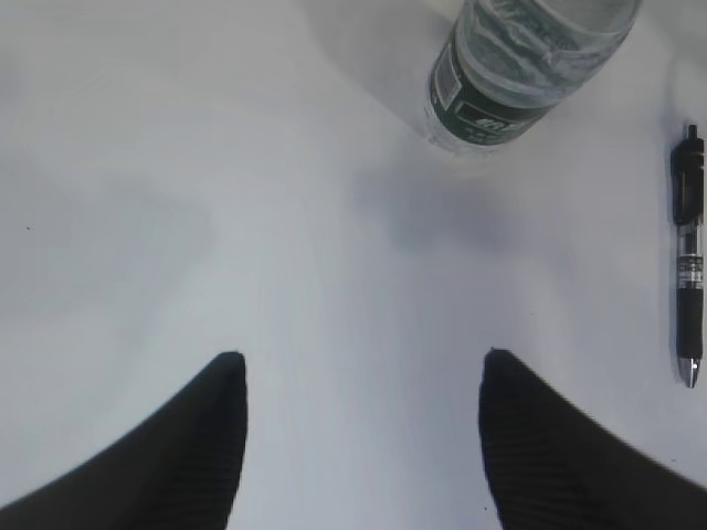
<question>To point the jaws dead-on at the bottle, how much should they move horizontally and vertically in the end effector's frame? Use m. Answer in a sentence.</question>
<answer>Slide 0.054 metres right and 0.066 metres up.</answer>
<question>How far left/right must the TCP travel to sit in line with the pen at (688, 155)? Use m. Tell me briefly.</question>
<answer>Should be 0.176 metres right.</answer>
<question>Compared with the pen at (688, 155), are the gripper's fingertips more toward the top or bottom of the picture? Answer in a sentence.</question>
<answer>The gripper's fingertips are nearer the bottom of the picture than the pen at (688, 155).</answer>
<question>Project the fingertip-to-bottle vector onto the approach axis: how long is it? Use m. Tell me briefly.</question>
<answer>0.103 metres ahead.</answer>
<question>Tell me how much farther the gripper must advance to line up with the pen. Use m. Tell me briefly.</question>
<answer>0.193 metres forward.</answer>
